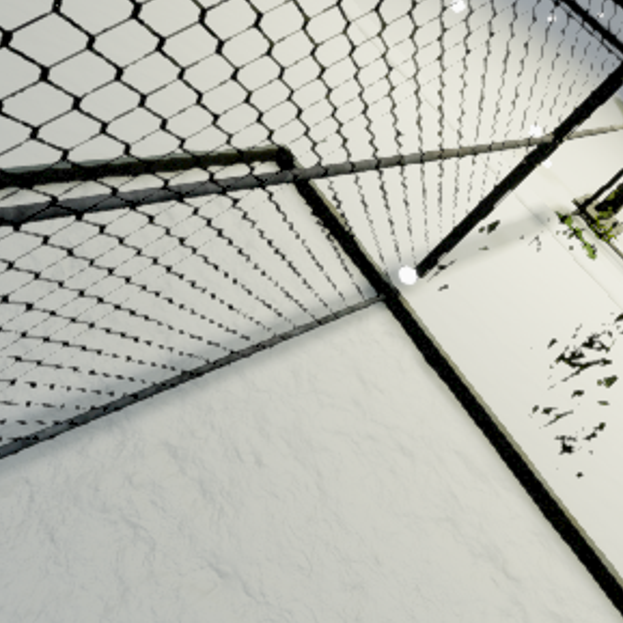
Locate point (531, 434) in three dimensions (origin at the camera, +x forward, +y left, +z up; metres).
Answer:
(4.20, -1.23, -0.64)

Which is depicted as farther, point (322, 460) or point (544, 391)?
point (544, 391)

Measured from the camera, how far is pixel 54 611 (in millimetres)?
2425

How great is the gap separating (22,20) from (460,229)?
2.89 metres

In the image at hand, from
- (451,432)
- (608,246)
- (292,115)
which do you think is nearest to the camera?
(451,432)

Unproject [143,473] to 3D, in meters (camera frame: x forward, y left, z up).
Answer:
(2.86, 0.66, -0.60)

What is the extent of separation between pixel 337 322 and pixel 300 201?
0.96 m

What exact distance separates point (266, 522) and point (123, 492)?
2.06 feet

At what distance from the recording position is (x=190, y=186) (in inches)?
67.5

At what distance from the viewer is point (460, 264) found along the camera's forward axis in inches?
194

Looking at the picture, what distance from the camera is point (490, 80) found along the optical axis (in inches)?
355

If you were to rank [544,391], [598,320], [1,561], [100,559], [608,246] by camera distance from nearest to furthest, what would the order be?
[1,561] → [100,559] → [544,391] → [598,320] → [608,246]

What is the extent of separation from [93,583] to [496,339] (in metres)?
2.93

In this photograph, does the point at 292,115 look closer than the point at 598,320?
Yes

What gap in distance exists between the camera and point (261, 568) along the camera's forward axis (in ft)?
9.64

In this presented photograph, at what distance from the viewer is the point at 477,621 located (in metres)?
3.42

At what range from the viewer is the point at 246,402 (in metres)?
3.34

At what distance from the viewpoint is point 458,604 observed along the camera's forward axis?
3402 millimetres

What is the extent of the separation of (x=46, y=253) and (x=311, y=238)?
69.0 inches

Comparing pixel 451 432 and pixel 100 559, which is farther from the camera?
pixel 451 432

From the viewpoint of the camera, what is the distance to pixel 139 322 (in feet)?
10.7

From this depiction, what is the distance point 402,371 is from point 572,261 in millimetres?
2664

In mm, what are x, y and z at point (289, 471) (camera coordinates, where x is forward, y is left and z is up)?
(3274, 105, -665)
